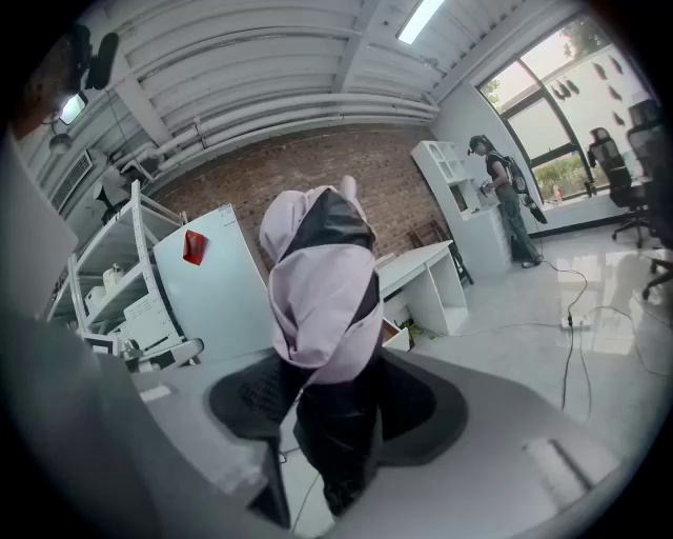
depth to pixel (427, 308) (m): 1.26
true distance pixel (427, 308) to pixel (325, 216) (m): 1.47
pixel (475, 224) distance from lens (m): 1.48
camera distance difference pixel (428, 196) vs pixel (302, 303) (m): 1.81
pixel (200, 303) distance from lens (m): 0.61
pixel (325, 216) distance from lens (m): 0.08
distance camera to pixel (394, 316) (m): 1.48
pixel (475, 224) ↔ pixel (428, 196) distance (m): 0.73
